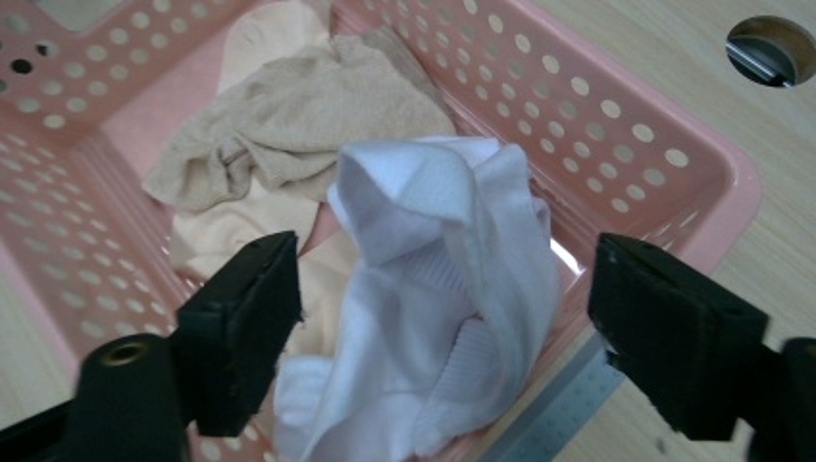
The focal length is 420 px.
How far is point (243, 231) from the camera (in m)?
0.225
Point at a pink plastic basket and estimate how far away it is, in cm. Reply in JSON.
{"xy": [641, 178], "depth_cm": 17.4}
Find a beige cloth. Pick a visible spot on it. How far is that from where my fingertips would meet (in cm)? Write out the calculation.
Where the fingertips would meet: at (440, 255), depth ≈ 11.2 cm
Beige cloth: at (322, 101), depth ≈ 22.1 cm
Ahead = object depth - fingertip depth = 22.1 - 11.2 = 10.9 cm
Right of the fingertips ≈ -5.4 cm
Down from the fingertips ≈ -7.5 cm
Total distance = sqrt(ahead^2 + right^2 + down^2) = sqrt(10.9^2 + (-5.4)^2 + (-7.5)^2) = 14.3 cm
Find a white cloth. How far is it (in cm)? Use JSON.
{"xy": [433, 341], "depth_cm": 18.4}
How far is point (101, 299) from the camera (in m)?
0.171
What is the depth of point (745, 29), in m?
0.253
